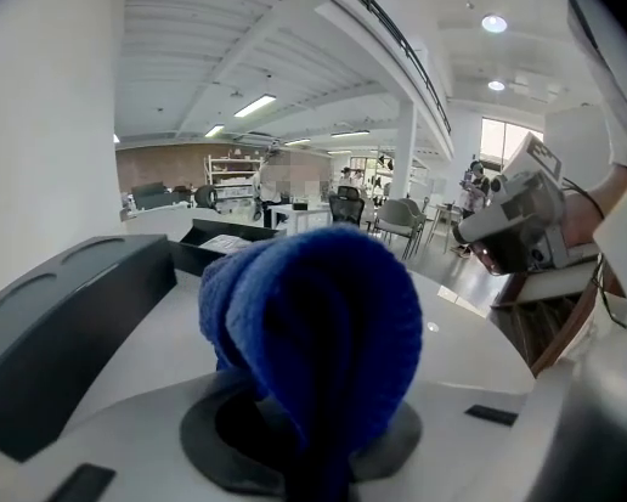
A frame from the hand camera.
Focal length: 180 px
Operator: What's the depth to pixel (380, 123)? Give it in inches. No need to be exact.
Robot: 148 inches
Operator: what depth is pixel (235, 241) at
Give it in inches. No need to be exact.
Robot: 11 inches
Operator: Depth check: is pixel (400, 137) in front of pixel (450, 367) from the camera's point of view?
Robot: No
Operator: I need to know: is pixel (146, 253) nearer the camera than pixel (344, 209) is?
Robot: Yes
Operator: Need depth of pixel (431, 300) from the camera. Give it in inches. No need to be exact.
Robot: 9 inches
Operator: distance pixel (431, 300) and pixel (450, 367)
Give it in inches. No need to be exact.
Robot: 5 inches
